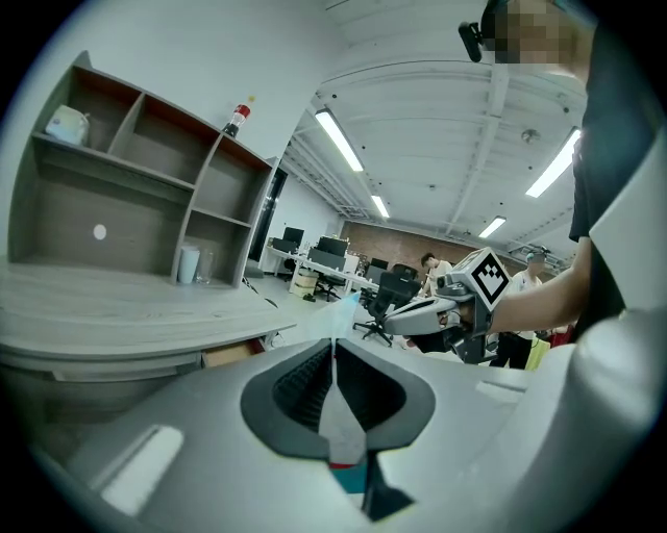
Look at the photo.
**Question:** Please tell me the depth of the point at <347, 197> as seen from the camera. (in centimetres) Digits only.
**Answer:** 427.8

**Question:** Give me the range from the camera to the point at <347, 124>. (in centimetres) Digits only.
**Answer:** 187.2

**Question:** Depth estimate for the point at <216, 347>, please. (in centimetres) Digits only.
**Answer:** 37.6

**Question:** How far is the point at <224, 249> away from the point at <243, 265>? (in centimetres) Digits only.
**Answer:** 13.6

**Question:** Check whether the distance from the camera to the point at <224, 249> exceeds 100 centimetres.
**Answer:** No

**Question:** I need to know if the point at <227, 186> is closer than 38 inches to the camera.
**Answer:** Yes

